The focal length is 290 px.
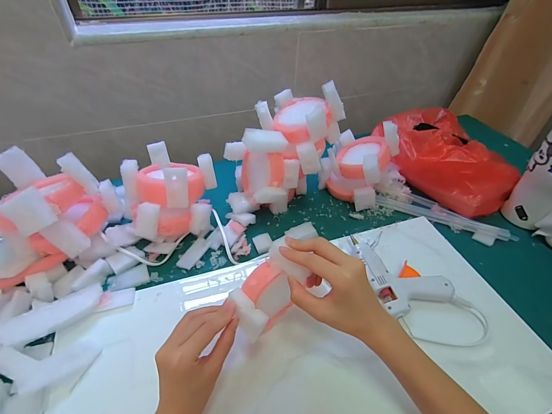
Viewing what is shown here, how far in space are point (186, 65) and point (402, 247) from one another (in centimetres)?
56.5

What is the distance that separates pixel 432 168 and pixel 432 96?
1.633 feet

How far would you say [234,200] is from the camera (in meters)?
0.517

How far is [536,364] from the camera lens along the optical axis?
36.2cm

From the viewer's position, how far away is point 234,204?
51.5 cm

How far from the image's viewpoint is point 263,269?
0.324 metres

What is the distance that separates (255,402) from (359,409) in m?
0.116

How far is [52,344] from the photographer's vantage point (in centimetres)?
36.5

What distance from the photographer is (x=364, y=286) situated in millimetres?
279

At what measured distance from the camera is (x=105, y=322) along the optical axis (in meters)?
0.380

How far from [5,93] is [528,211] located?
98.6 cm

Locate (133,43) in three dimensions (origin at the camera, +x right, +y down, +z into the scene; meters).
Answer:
(-0.274, -0.315, 0.564)

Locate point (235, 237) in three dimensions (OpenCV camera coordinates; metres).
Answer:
(-0.067, 0.050, 0.484)

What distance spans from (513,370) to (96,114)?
825 mm

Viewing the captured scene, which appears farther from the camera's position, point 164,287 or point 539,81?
point 539,81

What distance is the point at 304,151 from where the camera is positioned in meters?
0.458

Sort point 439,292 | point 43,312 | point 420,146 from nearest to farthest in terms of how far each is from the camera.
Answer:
point 43,312 < point 439,292 < point 420,146

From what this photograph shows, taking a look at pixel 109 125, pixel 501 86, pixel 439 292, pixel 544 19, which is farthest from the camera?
pixel 501 86

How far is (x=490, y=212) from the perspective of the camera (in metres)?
0.552

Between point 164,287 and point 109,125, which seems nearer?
point 164,287

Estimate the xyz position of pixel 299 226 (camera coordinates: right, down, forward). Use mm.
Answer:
(40, 35, 507)

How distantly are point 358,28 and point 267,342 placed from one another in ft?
2.375

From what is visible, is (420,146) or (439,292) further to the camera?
(420,146)
